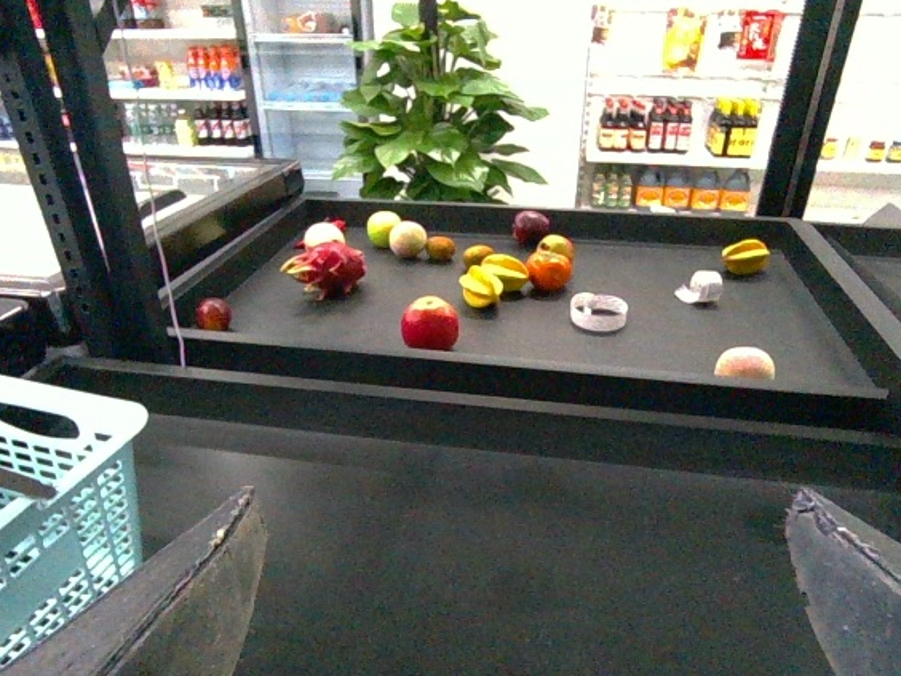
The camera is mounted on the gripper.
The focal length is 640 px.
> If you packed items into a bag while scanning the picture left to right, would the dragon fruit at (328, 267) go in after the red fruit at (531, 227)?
no
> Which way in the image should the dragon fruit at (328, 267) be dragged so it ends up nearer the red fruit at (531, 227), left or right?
right
